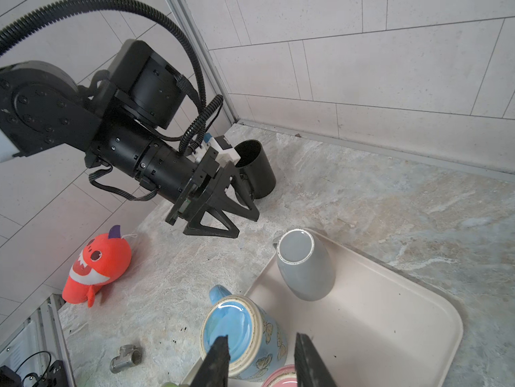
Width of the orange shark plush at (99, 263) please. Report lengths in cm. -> 9.2 cm
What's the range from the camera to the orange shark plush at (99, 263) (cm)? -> 49.2 cm
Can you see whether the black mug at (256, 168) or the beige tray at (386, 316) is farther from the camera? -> the black mug
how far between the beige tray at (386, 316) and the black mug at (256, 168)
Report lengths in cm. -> 32.8 cm
